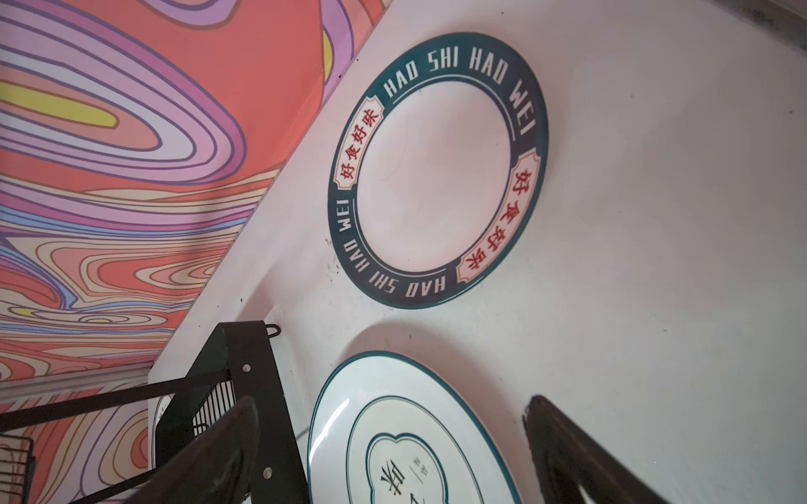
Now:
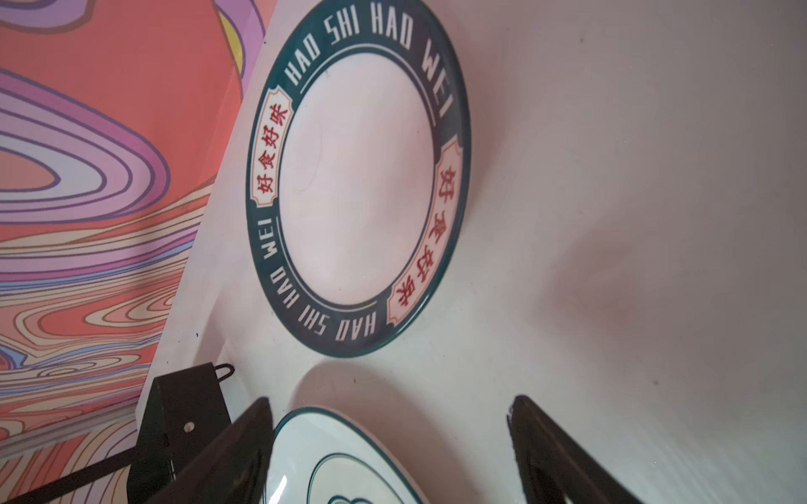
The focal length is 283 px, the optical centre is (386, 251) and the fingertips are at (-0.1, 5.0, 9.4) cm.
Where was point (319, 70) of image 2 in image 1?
[413, 89]
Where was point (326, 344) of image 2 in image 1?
[396, 299]
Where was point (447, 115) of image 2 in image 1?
[527, 134]
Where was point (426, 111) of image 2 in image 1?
[508, 129]
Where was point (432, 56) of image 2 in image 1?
[521, 91]
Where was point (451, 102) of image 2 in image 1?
[533, 125]
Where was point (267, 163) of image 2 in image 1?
[352, 155]
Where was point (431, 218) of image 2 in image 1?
[503, 206]
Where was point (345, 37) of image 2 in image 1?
[443, 68]
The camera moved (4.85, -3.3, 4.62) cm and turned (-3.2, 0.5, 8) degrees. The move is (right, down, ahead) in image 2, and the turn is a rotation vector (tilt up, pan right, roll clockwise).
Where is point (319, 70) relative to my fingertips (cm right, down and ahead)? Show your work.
Same point in image 1: (413, 89)
Lens distortion: small
Without the rotation = (413, 89) rotated by (3.2, -0.5, -8) degrees = (387, 65)
Disparity in x = 387 - 319 = 68 px
Pixels from centre = 387 - 386 = 1 px
Depth = (focal length * move right - pixels from centre * move ahead) / disparity = (283 * 4.85 - 1 * 4.62) / 68 = (1372.55 - 4.62) / 68 = 1367.93 / 68 = 20.1 cm
Right of the camera ≈ -4.8 cm
Down from the camera ≈ -12.1 cm
From the fingertips = (right, down, depth) - fingertips = (-4.8, -12.1, 20.1) - (-0.1, 5.0, 9.4) = (-4.7, -17.1, 10.7) cm
Between the fingers? no
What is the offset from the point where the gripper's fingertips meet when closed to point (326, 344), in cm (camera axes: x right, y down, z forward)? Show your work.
Same point in image 1: (396, 299)
Lens distortion: small
Without the rotation = (396, 299) rotated by (3.2, -0.5, -8) degrees = (399, 281)
Disparity in x = 399 - 326 = 73 px
Pixels from centre = 399 - 386 = 13 px
Depth = (focal length * move right - pixels from centre * move ahead) / disparity = (283 * 4.85 - 13 * 4.62) / 73 = (1372.55 - 60.06) / 73 = 1312.49 / 73 = 18.0 cm
Right of the camera ≈ -3.8 cm
Down from the camera ≈ 5.5 cm
From the fingertips = (right, down, depth) - fingertips = (-3.8, 5.5, 18.0) - (-0.1, 5.0, 9.4) = (-3.7, 0.5, 8.6) cm
Between the fingers? no
